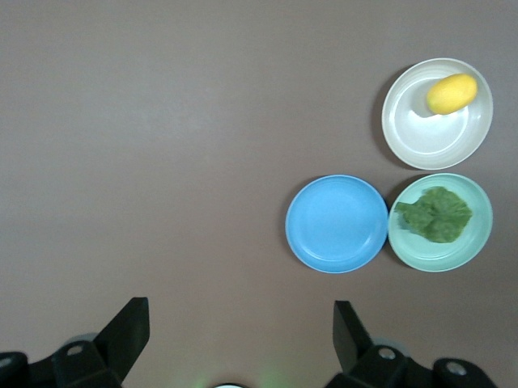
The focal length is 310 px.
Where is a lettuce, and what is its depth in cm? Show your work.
Location: (439, 216)
Edge pixels: (419, 234), (446, 189)
Size in the image = sqrt((446 - 419)^2 + (234 - 189)^2) = 52 px
Real size: about 10.2 cm
Depth = focal length * real size / size in the image = 310 * 10.2 / 52 = 60.8 cm
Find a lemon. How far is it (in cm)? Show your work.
Location: (454, 92)
Edge pixels: (444, 78), (459, 108)
Size in the image = sqrt((459 - 444)^2 + (108 - 78)^2) = 34 px
Real size: about 5.8 cm
Depth = focal length * real size / size in the image = 310 * 5.8 / 34 = 52.9 cm
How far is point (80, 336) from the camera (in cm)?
69.6
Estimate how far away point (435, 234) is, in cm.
60.8
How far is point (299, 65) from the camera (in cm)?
58.2
